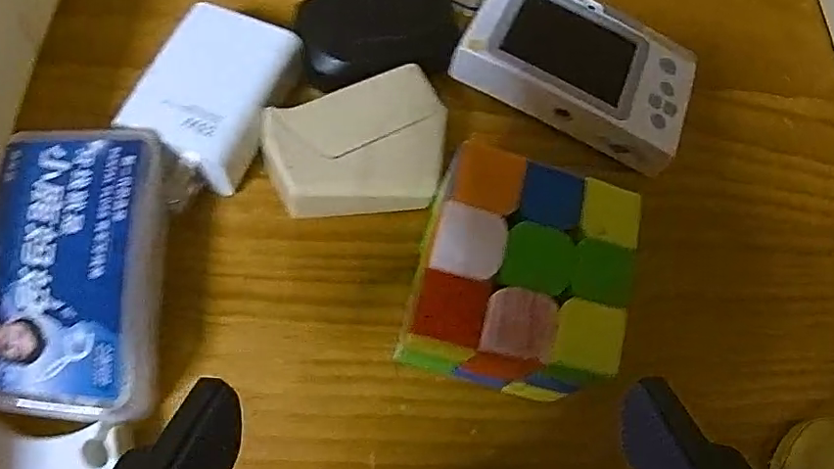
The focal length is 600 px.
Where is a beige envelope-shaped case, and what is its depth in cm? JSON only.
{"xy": [356, 152], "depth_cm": 18.8}
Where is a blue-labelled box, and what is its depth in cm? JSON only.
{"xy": [68, 274], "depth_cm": 15.2}
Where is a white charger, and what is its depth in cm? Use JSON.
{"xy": [214, 93], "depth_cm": 18.5}
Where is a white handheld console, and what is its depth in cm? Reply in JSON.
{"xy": [577, 64], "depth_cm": 21.2}
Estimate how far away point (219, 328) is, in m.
0.186
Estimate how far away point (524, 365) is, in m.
0.149
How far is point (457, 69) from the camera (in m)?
0.217
